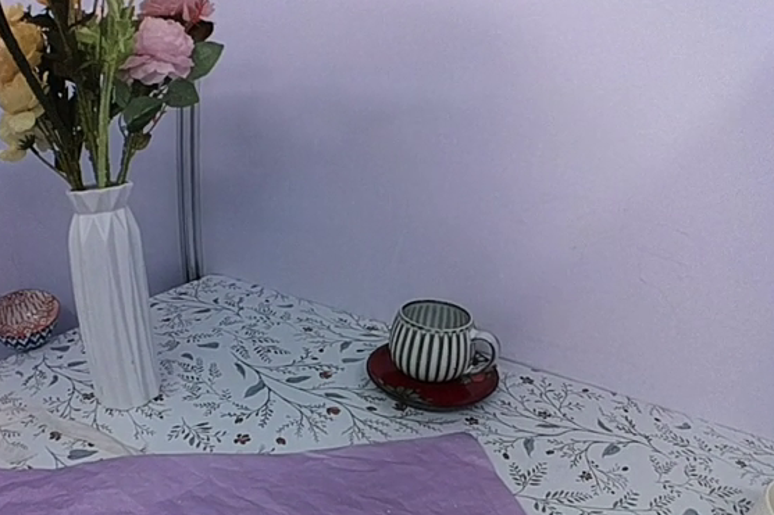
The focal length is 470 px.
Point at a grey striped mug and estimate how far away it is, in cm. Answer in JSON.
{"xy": [434, 335], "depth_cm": 51.0}
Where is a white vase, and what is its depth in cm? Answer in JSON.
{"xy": [110, 282], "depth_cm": 40.9}
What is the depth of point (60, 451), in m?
0.392
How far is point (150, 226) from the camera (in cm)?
78.8
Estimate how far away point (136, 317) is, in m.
0.444
